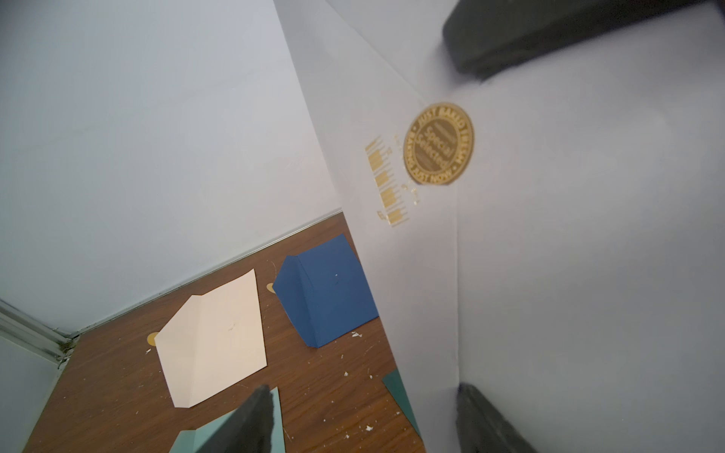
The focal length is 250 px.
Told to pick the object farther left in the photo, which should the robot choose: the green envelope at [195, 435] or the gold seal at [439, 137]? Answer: The green envelope
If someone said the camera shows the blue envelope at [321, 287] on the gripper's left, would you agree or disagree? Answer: Agree
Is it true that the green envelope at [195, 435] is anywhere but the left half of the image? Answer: No
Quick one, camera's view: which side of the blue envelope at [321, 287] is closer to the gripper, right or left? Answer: Right
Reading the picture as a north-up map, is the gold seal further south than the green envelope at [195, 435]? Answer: No
